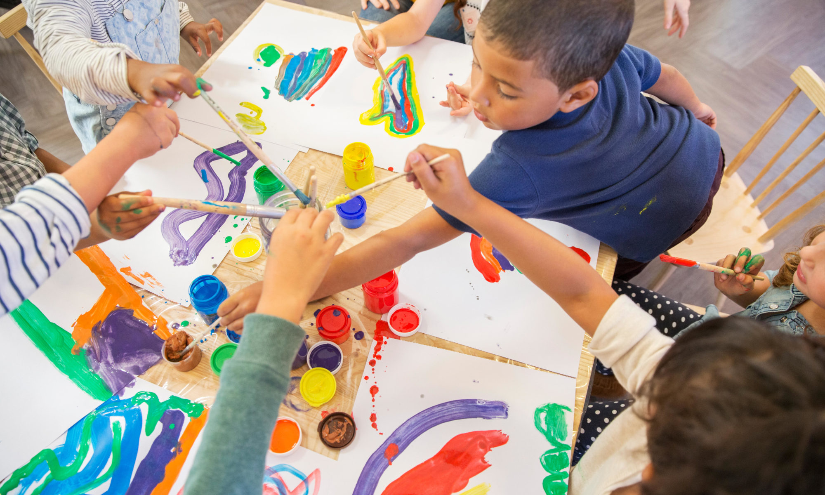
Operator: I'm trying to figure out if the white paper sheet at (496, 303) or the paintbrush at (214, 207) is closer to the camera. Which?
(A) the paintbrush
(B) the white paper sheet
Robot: A
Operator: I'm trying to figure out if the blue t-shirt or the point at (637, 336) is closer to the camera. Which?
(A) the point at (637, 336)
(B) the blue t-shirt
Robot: A
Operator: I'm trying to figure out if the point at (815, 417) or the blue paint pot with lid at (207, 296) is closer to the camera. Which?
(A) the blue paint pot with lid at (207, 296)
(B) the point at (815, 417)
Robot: B
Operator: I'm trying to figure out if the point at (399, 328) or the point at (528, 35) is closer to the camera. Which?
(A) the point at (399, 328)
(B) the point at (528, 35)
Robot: B
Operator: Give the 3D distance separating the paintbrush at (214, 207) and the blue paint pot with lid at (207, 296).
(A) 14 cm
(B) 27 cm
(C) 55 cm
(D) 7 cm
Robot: A
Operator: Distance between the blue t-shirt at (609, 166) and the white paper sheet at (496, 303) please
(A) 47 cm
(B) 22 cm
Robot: B
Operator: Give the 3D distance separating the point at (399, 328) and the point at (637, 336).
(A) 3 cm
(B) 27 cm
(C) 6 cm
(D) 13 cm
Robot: B
